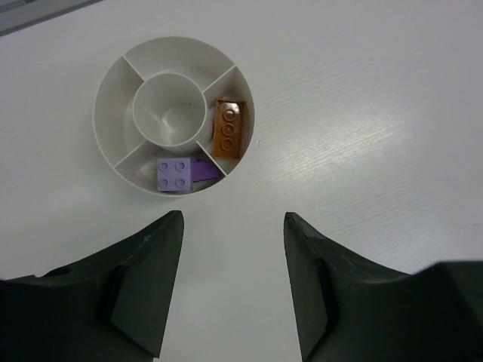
1. Which way should the wrist camera pan, left or right, to bring the white divided bowl at (158, 93) to the middle of the image?
left
2. Ignoring the half of the frame that the part of the white divided bowl at (158, 93) is in, which half remains to look at, right or left?
right
